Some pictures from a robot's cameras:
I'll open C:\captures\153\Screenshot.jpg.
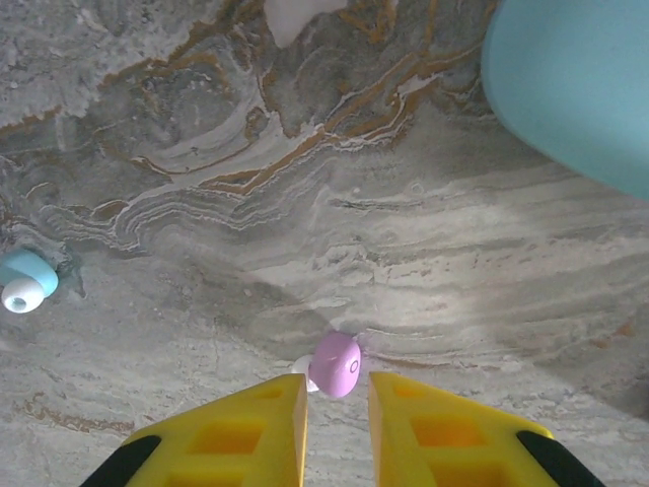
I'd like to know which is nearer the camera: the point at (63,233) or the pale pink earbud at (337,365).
the pale pink earbud at (337,365)
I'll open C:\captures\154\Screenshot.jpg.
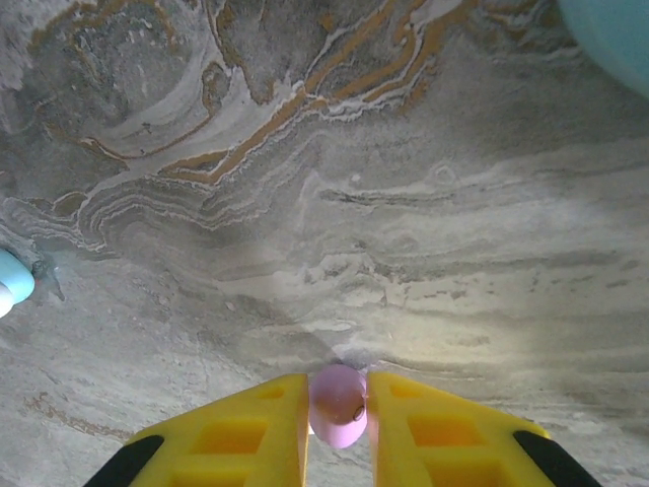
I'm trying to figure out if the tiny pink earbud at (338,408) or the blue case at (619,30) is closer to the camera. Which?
the blue case
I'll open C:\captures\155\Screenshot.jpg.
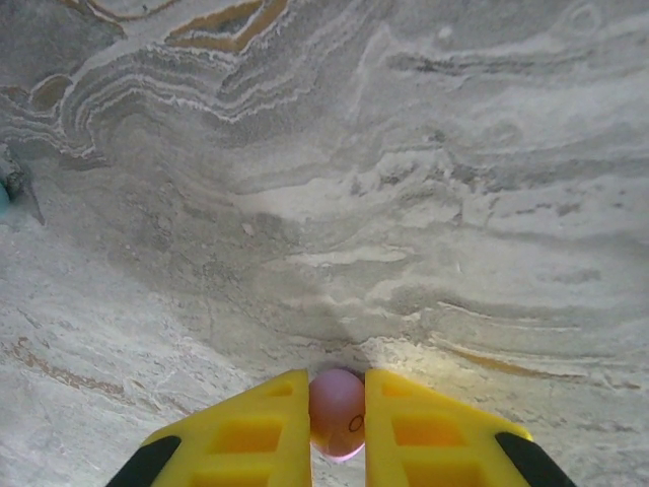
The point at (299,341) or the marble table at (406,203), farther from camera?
the point at (299,341)
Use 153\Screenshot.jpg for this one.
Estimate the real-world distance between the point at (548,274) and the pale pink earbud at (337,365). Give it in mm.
around 68 millimetres
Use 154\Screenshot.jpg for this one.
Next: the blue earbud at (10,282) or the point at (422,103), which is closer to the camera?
the point at (422,103)
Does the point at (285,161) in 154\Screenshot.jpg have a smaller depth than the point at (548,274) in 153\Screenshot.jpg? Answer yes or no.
yes
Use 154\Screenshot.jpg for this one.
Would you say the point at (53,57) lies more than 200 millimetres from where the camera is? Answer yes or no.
no
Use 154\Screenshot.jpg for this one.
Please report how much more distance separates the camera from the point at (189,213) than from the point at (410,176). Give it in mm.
around 24 millimetres
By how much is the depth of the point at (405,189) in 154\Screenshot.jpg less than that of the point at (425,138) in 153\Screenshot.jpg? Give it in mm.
29 millimetres
